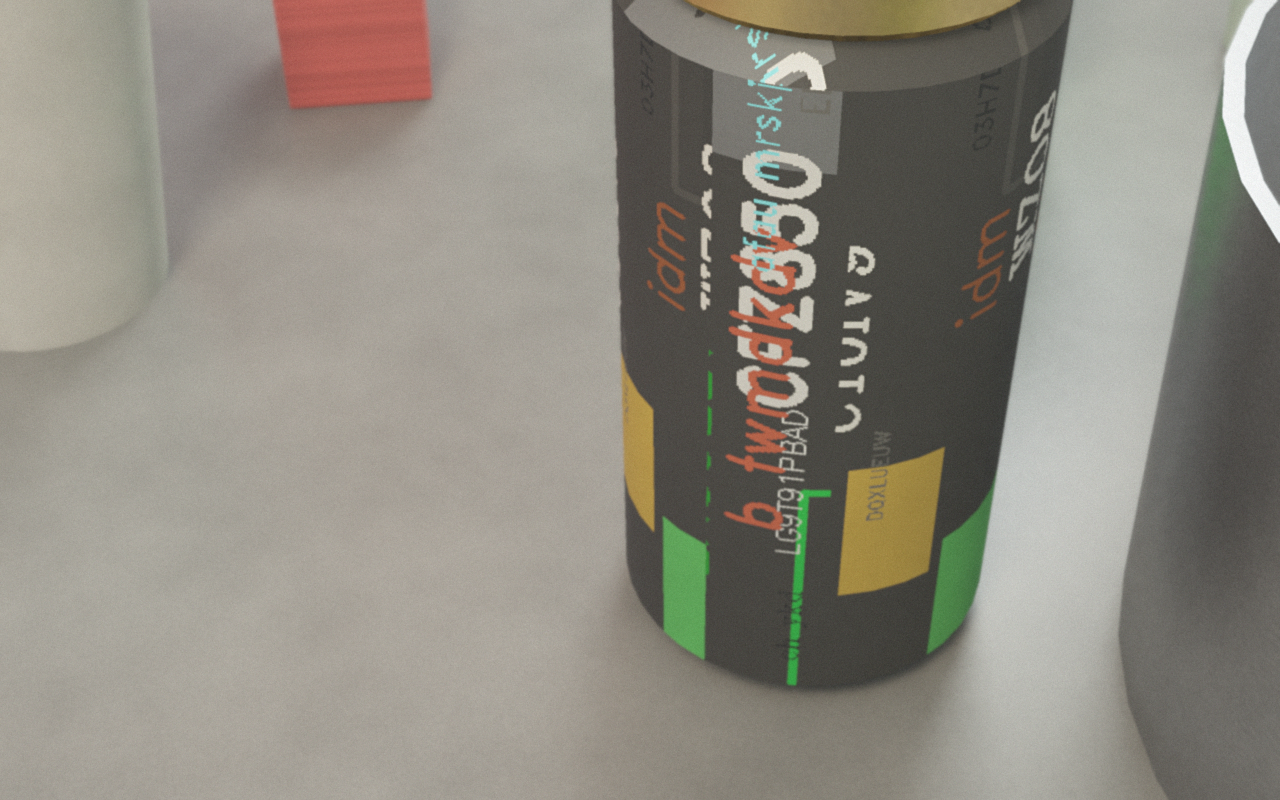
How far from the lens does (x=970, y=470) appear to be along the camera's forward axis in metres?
0.30

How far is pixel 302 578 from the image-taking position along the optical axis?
1.158ft

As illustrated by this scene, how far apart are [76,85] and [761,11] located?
0.18 metres

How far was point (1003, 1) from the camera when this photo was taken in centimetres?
24.3

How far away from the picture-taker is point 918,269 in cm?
26.3

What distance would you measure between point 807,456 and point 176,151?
252mm

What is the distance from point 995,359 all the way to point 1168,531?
0.138 ft

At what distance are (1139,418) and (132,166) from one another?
229 mm

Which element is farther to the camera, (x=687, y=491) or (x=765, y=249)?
(x=687, y=491)

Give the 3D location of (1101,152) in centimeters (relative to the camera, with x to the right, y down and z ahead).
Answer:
(12.2, -6.5, 46.6)

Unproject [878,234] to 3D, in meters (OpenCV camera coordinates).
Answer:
(0.035, -0.024, 0.257)

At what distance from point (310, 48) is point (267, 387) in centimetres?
12.0

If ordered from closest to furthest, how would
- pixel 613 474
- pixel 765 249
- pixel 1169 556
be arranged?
1. pixel 765 249
2. pixel 1169 556
3. pixel 613 474

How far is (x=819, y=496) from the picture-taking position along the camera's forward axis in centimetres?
29.2

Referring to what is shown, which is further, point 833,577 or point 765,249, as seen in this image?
point 833,577

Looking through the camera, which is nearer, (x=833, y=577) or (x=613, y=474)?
(x=833, y=577)

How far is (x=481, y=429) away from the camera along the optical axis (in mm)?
386

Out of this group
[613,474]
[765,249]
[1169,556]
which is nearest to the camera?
[765,249]

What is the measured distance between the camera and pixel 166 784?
1.034 feet

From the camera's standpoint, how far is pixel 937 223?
25.9cm

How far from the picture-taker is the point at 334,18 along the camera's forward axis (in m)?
0.47

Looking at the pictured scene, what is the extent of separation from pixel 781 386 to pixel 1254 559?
7.5 cm

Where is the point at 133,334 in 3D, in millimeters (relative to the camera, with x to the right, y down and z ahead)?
(-118, -15, 413)
